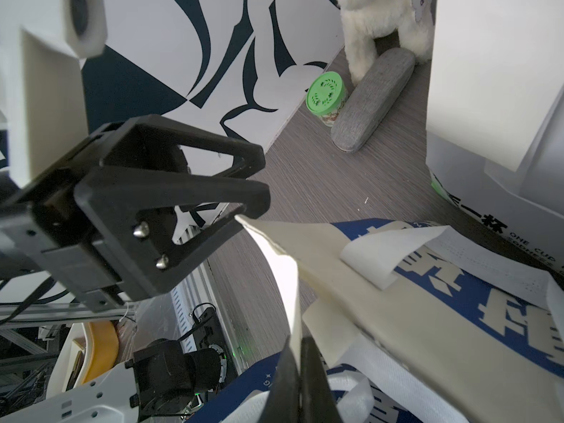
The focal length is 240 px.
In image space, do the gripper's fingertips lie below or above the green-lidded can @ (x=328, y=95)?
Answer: Below
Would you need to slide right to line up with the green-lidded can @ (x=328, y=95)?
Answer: Yep
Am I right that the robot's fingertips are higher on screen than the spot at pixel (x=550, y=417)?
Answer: Yep
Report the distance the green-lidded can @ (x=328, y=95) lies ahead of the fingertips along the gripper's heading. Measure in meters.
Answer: 0.356 meters
